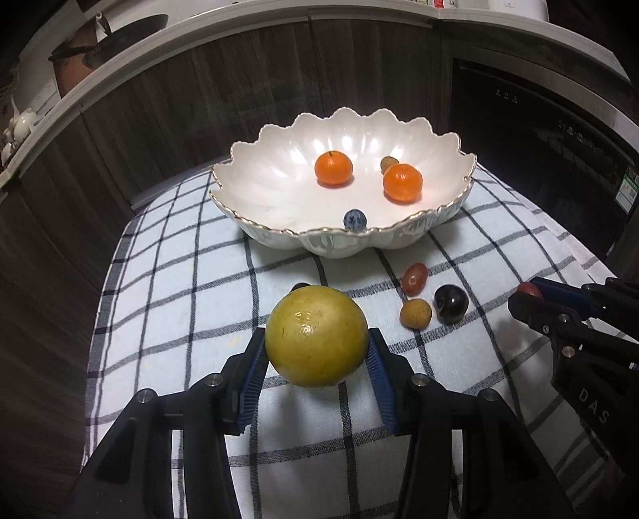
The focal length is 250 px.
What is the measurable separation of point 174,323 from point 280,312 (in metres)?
0.157

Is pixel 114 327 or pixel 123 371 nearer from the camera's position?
pixel 123 371

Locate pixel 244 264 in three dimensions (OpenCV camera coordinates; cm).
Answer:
(-7.2, -0.7, 23.5)

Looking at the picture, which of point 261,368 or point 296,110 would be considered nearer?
point 261,368

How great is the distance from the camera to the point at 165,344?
18.5 centimetres

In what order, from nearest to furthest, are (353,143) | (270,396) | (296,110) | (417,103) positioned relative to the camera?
(270,396) → (353,143) → (296,110) → (417,103)

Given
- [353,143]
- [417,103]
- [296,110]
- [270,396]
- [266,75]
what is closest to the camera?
[270,396]

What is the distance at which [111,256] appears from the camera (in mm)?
613

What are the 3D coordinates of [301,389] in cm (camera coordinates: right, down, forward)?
(-1.0, 8.0, 15.4)

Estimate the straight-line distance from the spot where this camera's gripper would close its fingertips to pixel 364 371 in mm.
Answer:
53

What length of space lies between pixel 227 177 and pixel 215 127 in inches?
14.52

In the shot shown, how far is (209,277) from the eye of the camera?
0.752 ft

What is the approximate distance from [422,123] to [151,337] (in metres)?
0.409

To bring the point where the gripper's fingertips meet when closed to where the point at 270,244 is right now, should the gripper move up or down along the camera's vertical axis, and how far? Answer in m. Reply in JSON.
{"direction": "up", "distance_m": 0.057}

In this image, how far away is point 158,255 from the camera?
10.34 inches

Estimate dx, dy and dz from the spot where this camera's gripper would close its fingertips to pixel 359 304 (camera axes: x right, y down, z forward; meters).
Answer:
(0.034, -0.009, 0.061)

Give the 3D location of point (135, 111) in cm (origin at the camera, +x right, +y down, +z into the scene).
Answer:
(-42.9, -37.8, 36.5)

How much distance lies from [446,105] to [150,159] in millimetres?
864

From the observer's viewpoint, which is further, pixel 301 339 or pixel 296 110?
pixel 296 110

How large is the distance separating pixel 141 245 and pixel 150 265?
58 mm

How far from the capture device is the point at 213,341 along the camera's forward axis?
7.27 inches

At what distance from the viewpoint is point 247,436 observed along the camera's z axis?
0.134m

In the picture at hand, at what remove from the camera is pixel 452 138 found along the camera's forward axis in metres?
0.229

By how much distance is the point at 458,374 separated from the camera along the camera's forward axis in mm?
140

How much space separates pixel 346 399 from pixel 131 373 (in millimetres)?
194

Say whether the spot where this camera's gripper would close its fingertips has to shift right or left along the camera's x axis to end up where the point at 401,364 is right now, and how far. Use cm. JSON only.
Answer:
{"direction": "right", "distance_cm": 3.2}

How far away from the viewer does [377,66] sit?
0.460m
